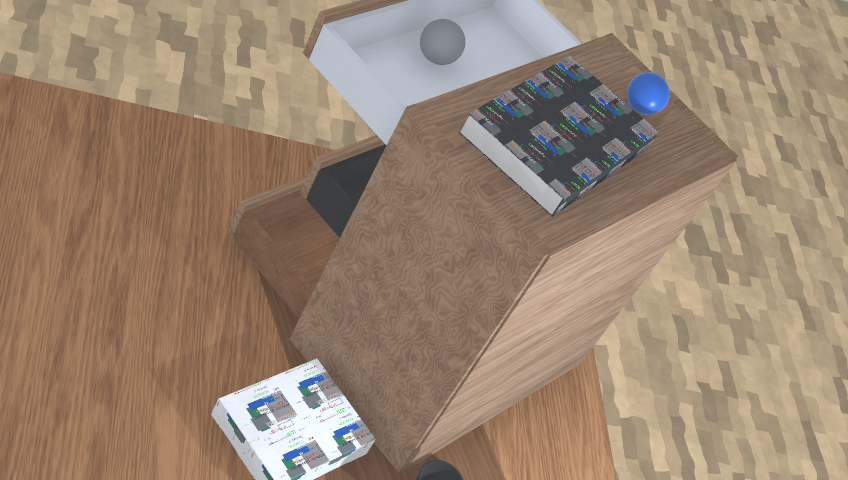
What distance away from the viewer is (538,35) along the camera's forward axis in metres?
1.979

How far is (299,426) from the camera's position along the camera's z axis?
1840 mm

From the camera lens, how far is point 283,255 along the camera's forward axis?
197.9 cm

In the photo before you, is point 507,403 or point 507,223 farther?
point 507,403

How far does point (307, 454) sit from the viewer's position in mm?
1815

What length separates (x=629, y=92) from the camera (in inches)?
70.91

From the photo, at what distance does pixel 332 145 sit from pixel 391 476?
1.832 meters

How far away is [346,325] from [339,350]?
0.049 m

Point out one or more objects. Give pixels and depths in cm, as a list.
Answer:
- ball (442, 41): 183.5 cm

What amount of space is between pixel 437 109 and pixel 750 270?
8.068 feet

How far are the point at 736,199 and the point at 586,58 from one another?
94.01 inches

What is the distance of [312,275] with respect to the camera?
6.747 ft

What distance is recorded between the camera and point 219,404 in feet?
5.982

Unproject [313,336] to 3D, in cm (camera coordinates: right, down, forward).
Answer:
(-15.8, 13.8, 194.0)

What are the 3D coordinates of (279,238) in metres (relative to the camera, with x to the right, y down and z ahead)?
(-0.222, -0.002, 2.081)

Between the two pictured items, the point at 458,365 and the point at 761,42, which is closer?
the point at 458,365

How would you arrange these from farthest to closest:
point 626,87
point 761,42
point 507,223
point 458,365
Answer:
1. point 761,42
2. point 626,87
3. point 458,365
4. point 507,223

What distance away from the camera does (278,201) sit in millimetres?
2046
